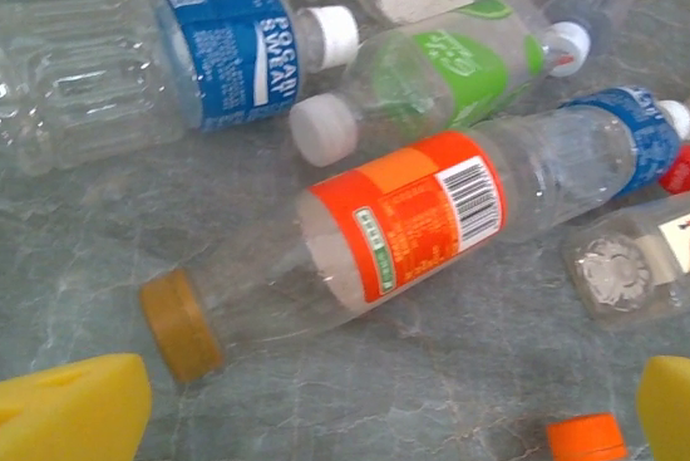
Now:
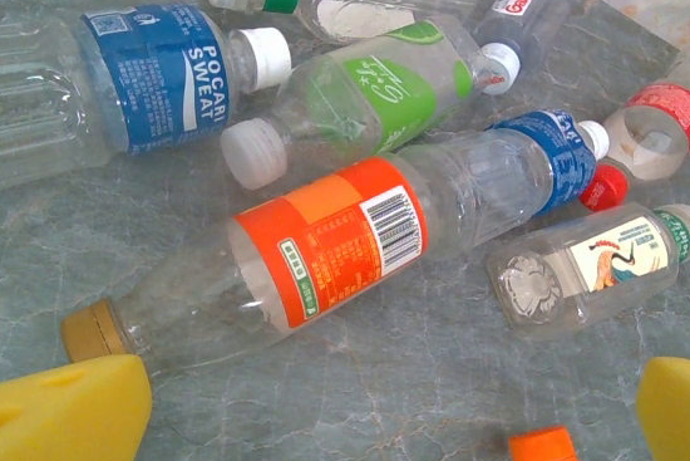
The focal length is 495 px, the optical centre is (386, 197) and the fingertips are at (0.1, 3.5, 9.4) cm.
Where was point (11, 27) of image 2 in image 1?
[95, 2]
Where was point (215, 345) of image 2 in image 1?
[286, 321]
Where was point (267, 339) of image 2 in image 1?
[338, 318]
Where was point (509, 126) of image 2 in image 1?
[584, 102]
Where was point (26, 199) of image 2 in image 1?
[104, 175]
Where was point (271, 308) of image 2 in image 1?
[344, 282]
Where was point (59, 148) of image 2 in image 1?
[137, 119]
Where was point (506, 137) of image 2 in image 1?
[582, 112]
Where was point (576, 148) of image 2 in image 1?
[658, 124]
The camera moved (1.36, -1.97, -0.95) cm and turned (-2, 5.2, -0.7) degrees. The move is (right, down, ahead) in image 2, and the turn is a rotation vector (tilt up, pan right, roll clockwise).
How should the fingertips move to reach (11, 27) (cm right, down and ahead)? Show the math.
In image 1: (95, 2)
Lens distortion: small
With the camera's turn undone = (95, 2) rotated by (2, -5.2, 0.7) degrees = (29, -35)
Shift in y = -35 - 27 = -62 px
Pixels from centre = -35 - 197 = -232 px
Depth = (focal length * move down - pixels from centre * move ahead) / shift = (495 * (-1.97) - (-232) * (-0.95)) / (-62) = (-975.15 - 220.4) / (-62) = -1195.55 / (-62) = 19.3 cm
Right of the camera ≈ -14.8 cm
Down from the camera ≈ -6.7 cm
From the fingertips = (right, down, depth) - fingertips = (-14.8, -6.7, 19.3) - (0.1, 3.5, 9.4) = (-14.9, -10.2, 9.9) cm
Between the fingers? no
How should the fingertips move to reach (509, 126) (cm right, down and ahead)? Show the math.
In image 1: (584, 102)
Lens distortion: small
With the camera's turn undone = (584, 102) rotated by (2, -5.2, 0.7) degrees = (536, 89)
Shift in y = 89 - 126 = -37 px
Pixels from centre = 89 - 197 = -108 px
Depth = (focal length * move down - pixels from centre * move ahead) / shift = (495 * (-1.97) - (-108) * (-0.95)) / (-37) = (-975.15 - 102.6) / (-37) = -1077.75 / (-37) = 29.1 cm
Right of the camera = (x - centre x) * depth / focal length = (509 - 386) * 29.1 / 495 = 7.2 cm
Down from the camera = (y - centre y) * depth / focal length = (126 - 197) * 29.1 / 495 = -4.2 cm
From the fingertips = (right, down, depth) - fingertips = (7.2, -4.2, 29.1) - (0.1, 3.5, 9.4) = (7.1, -7.7, 19.7) cm
Between the fingers? no
